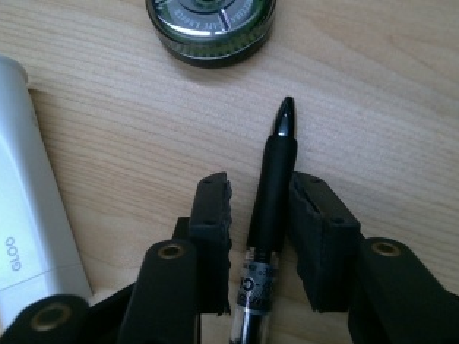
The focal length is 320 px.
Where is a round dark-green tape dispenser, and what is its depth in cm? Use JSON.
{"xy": [211, 30], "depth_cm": 11.3}
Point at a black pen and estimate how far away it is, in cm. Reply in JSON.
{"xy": [274, 182], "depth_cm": 8.7}
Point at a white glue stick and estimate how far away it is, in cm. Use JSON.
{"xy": [2, 176], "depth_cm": 9.9}
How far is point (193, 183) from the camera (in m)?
0.117
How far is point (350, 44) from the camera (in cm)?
12.5
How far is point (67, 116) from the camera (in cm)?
12.5
